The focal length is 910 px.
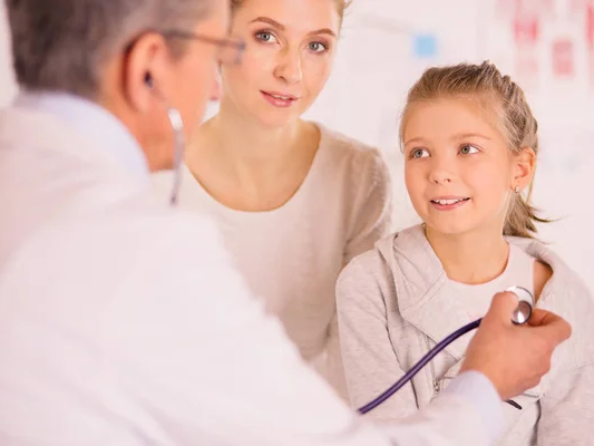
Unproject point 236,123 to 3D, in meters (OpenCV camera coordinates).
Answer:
(-0.10, -0.17, 1.58)

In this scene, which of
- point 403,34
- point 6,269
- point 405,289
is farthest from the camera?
point 403,34

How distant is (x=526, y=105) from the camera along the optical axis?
1522 millimetres

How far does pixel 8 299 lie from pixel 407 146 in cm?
85

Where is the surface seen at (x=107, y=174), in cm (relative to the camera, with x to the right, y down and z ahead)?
(-17, -4, 82)

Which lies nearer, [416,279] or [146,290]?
[146,290]

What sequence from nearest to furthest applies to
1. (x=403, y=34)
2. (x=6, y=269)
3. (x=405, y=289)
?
(x=6, y=269), (x=405, y=289), (x=403, y=34)

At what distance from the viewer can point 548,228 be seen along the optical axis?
90.1 inches

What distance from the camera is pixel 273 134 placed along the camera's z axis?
1.59 m

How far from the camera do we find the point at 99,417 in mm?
786

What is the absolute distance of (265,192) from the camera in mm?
1615

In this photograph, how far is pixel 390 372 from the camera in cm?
141

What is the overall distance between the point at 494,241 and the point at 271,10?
521 millimetres

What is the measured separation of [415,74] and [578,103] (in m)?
0.44

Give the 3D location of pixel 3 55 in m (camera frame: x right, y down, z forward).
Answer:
(-0.57, -0.32, 1.76)

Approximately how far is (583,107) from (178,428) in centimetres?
184

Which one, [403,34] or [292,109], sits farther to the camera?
[403,34]

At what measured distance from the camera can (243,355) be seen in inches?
32.2

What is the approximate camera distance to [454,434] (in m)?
0.94

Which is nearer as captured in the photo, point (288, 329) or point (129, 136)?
point (129, 136)

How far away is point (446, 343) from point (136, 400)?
579mm

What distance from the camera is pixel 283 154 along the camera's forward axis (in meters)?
1.63

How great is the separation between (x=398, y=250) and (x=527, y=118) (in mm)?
306
